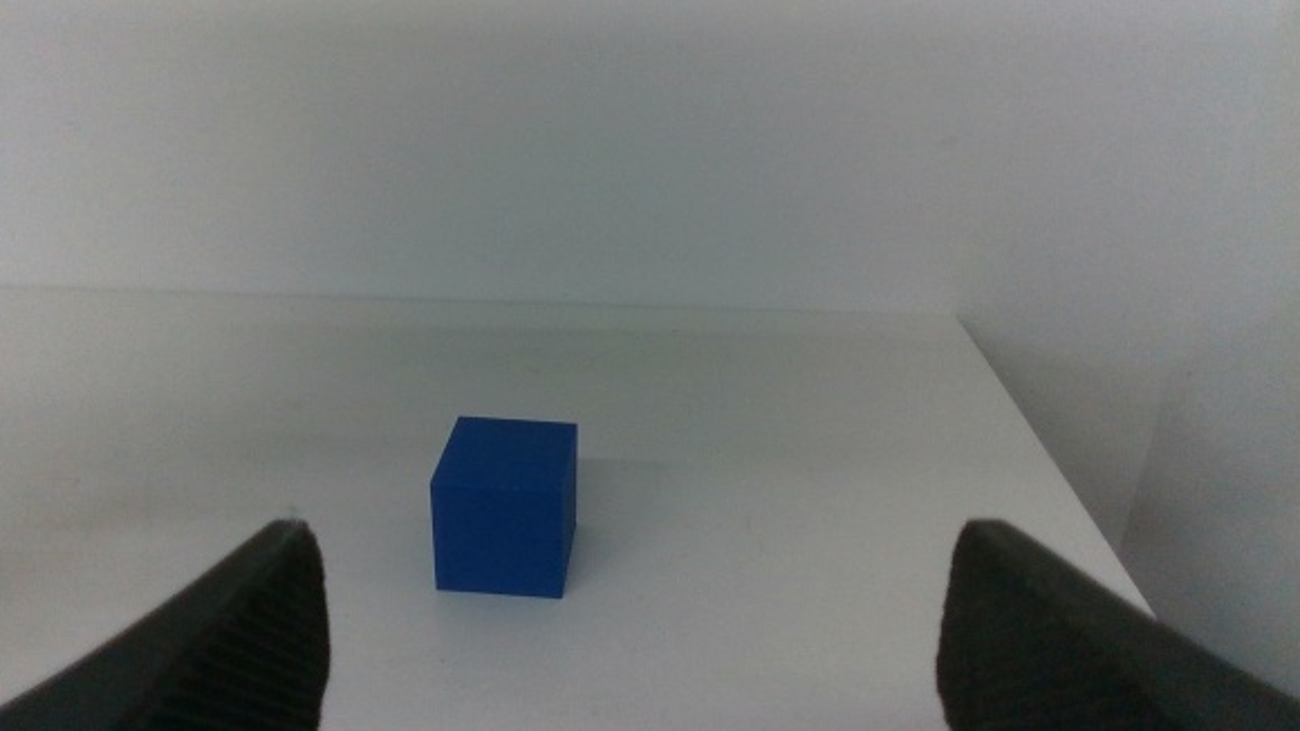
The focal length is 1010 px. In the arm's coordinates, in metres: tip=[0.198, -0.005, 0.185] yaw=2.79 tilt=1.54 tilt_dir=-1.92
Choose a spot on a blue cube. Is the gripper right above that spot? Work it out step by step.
Blue cube: at (505, 510)
Going straight down, the gripper lands: below the picture
Error right in the picture ≈ -0.035 m
Error up in the picture ≈ 0.227 m
Picture right, in the arm's axes = (cos(yaw), sin(yaw)) = (cos(2.79), sin(2.79)) = (-0.939, 0.344)
Picture up, in the arm's axes = (-sin(yaw), cos(yaw)) = (-0.344, -0.939)
Move = error right · picture right + error up · picture up = -0.035 · (-0.939, 0.344) + 0.227 · (-0.344, -0.939) = (-0.045, -0.225) m
New position = tip + move = (0.198, -0.005) + (-0.045, -0.225) = (0.153, -0.230) m
Distance to move = √((-0.045)² + (-0.225)²) = 0.229 m
Lined up (within 0.02 m)? 0.229 ≥ 0.02, so no
